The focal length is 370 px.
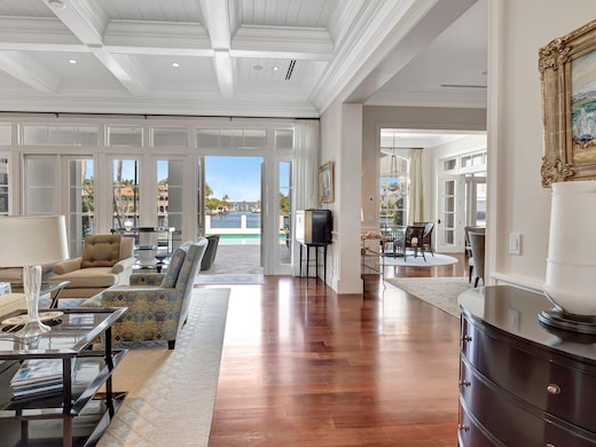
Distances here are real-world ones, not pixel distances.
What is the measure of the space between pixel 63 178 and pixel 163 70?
113 inches

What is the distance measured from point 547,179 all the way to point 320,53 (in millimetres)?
3460

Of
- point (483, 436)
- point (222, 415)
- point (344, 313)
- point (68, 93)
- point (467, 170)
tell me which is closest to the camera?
point (483, 436)

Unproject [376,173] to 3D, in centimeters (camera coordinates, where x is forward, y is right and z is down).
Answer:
(668, 140, -90)

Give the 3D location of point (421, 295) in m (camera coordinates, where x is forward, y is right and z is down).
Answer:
(5.66, 1.83, 1.07)

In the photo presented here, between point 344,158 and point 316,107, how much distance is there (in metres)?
1.76

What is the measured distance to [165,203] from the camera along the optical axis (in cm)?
680

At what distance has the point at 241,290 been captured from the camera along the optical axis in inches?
223

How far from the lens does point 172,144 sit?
676 cm

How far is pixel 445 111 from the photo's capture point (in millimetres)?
6602

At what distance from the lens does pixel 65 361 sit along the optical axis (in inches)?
65.5

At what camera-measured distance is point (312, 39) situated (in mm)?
4454

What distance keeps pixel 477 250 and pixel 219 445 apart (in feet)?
15.6

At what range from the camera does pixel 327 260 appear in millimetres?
6427

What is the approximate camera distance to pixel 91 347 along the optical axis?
2789 millimetres

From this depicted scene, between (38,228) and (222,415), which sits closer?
(38,228)

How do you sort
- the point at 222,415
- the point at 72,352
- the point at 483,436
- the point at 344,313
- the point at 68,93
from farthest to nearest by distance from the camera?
the point at 68,93
the point at 344,313
the point at 222,415
the point at 72,352
the point at 483,436

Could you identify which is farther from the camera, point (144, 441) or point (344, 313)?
point (344, 313)

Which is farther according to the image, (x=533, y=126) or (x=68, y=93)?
(x=68, y=93)

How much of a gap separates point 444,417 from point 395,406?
29cm

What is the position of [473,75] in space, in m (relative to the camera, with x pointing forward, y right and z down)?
(5.50, 2.56, -2.18)

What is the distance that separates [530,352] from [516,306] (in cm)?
44

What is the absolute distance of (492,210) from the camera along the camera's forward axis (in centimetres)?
215
